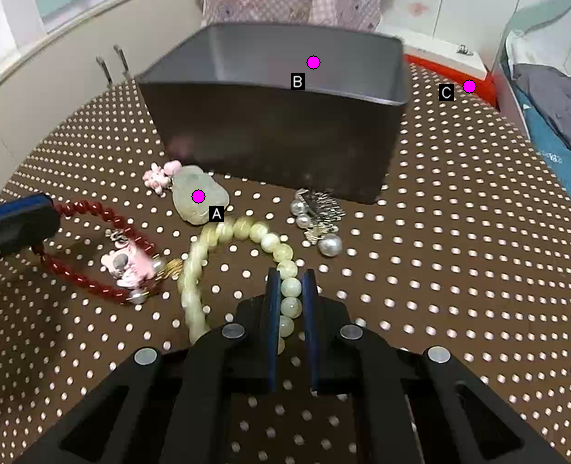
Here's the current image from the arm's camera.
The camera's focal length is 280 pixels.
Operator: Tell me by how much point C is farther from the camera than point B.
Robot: 76.8 centimetres
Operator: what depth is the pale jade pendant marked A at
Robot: 15.7 centimetres
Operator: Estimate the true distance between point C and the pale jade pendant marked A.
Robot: 132.6 centimetres
